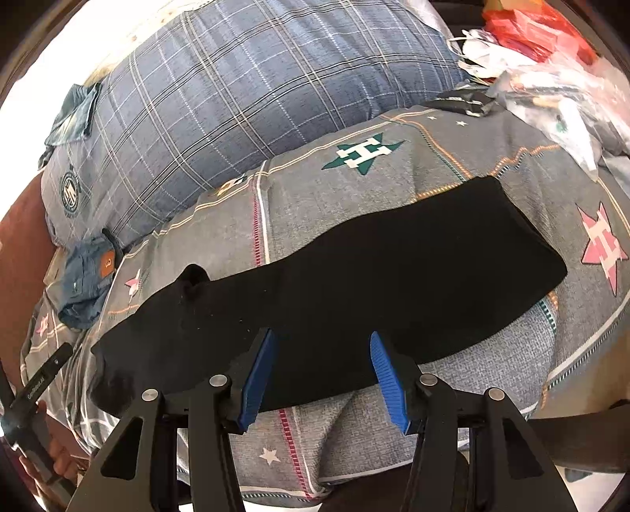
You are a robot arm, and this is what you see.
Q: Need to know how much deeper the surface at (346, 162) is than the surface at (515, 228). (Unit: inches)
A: approx. 5.8 inches
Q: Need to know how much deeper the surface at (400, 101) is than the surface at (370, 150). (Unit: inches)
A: approx. 4.2 inches
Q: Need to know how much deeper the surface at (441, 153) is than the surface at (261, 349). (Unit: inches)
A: approx. 5.3 inches
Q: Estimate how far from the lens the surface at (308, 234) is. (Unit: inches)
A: approx. 9.2 inches
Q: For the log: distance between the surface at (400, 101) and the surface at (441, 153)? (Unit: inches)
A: approx. 10.2 inches
